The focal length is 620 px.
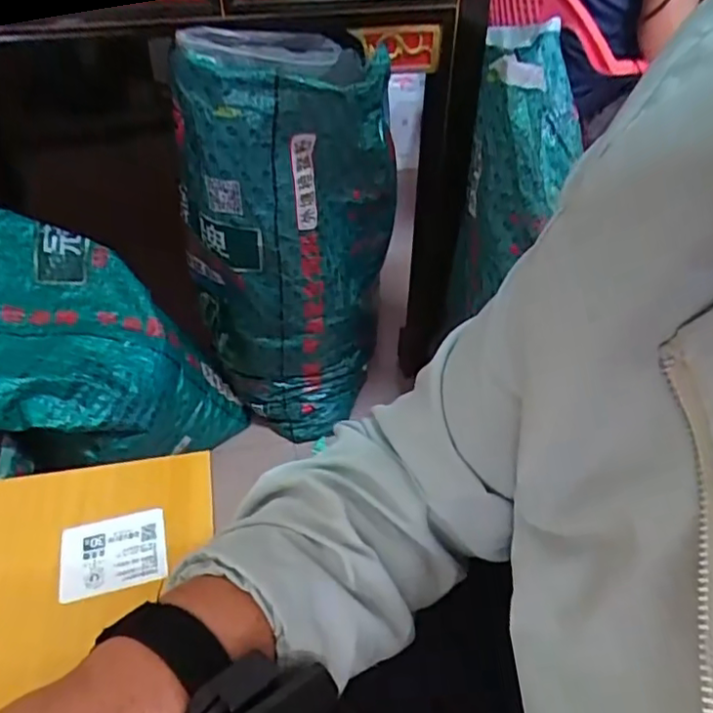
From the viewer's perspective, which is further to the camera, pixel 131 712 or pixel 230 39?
pixel 230 39

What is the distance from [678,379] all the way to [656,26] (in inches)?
39.37

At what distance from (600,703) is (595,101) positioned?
1122 millimetres

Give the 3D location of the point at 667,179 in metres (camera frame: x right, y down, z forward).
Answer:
(0.086, -0.049, 0.172)

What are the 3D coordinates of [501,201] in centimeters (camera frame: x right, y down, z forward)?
(16.6, -17.7, 71.3)

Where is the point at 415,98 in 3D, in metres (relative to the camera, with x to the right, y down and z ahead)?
(0.149, -0.653, 1.576)

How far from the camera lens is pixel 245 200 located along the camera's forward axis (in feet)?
2.513

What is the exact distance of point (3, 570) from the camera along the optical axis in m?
0.374

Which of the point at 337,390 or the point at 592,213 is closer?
the point at 592,213

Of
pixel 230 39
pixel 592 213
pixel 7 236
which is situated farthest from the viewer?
pixel 7 236

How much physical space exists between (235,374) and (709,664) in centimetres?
91.9

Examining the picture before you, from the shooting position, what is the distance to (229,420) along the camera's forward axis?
1056 mm

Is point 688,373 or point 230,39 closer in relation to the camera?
point 688,373

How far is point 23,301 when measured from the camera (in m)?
0.891

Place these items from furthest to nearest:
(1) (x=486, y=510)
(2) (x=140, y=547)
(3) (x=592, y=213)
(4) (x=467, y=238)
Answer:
(4) (x=467, y=238), (2) (x=140, y=547), (1) (x=486, y=510), (3) (x=592, y=213)

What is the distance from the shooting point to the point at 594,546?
23.1 centimetres

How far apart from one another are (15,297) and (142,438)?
0.891 ft

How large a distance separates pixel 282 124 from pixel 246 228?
0.509 feet

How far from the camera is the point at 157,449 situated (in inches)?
36.19

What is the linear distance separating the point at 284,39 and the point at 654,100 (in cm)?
57.7

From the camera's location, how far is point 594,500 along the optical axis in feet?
0.740

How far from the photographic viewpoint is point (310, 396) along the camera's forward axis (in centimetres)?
106.2

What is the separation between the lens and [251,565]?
261 millimetres
